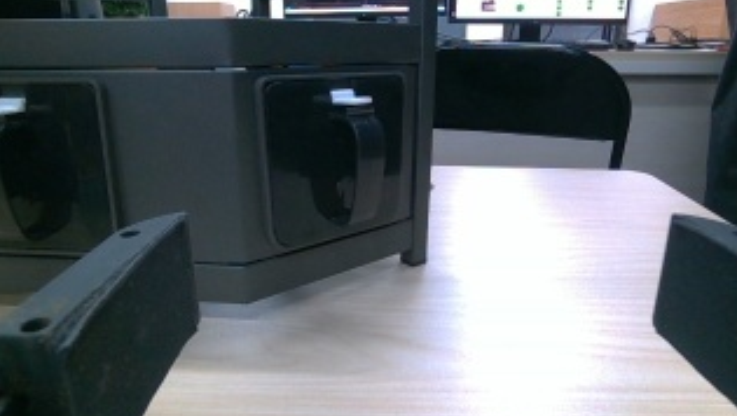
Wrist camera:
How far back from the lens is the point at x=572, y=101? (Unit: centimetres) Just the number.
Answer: 92.0
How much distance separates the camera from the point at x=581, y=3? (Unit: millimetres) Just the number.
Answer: 1707
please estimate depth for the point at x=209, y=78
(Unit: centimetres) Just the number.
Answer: 17.8
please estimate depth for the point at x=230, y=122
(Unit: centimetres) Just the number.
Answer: 18.1
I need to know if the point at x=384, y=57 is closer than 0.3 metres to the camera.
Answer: yes
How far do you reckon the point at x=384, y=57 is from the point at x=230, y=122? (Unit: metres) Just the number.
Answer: 0.077
